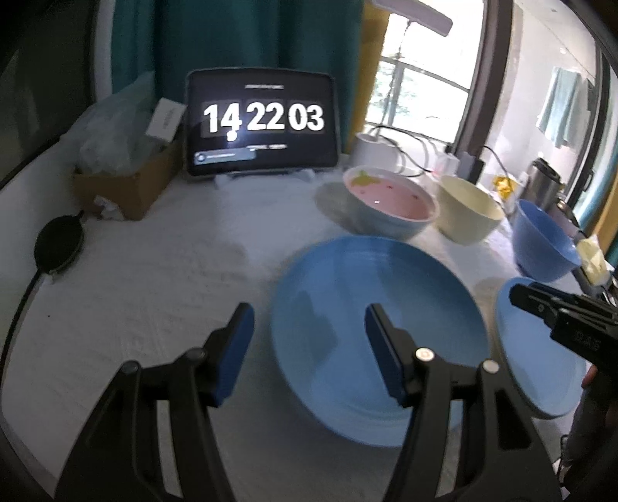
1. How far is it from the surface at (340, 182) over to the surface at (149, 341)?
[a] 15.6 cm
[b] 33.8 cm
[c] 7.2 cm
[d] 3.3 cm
b
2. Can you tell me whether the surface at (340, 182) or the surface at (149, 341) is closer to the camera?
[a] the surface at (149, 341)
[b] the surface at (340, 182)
a
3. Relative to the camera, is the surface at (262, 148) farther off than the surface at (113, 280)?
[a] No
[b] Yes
b
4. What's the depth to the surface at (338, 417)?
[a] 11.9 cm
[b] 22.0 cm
a
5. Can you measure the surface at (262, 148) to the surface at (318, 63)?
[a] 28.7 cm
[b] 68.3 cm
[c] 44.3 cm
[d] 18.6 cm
d
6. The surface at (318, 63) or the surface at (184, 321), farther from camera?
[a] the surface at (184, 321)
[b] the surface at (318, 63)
b
